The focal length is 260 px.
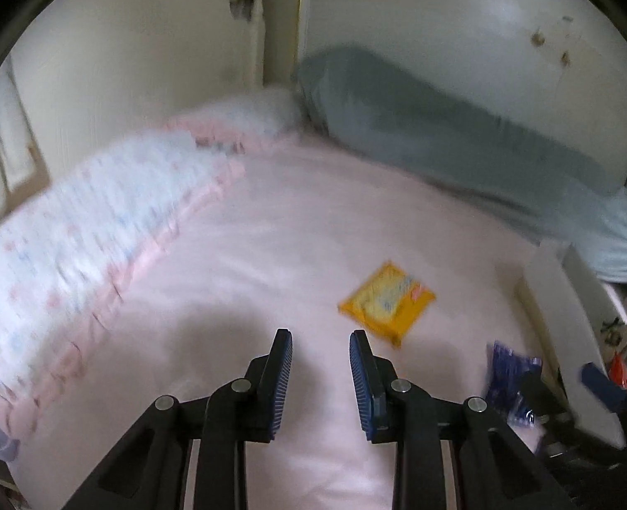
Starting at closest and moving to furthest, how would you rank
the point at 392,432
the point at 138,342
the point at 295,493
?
the point at 392,432 → the point at 295,493 → the point at 138,342

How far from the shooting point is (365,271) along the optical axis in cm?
32.0

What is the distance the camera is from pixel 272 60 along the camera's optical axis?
0.70 meters

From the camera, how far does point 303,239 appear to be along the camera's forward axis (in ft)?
1.18

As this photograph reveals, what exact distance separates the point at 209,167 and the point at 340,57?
1.509 ft

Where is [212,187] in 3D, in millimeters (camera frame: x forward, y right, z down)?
(467, -198, -134)

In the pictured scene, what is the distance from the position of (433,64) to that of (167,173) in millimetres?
740

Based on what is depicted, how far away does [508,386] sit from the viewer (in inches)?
7.34

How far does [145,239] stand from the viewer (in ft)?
1.09

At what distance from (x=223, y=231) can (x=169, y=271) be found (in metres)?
0.10

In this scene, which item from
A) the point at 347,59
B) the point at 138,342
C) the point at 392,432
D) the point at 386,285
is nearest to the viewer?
the point at 392,432

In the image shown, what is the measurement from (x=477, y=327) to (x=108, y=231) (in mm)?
521

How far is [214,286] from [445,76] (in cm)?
78.0

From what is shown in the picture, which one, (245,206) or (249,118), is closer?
(245,206)

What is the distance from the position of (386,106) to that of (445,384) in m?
0.60

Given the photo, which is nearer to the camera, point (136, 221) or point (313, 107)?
point (136, 221)

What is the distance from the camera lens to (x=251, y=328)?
0.816ft

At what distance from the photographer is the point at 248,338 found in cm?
24.0

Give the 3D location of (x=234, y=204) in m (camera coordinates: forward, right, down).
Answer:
(0.424, -0.136, -0.089)

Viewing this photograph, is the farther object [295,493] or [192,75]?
[192,75]

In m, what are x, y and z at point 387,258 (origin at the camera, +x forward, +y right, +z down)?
(0.342, 0.101, 0.005)

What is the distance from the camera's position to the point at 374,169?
592mm

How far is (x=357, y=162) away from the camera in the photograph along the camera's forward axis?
61.0 centimetres
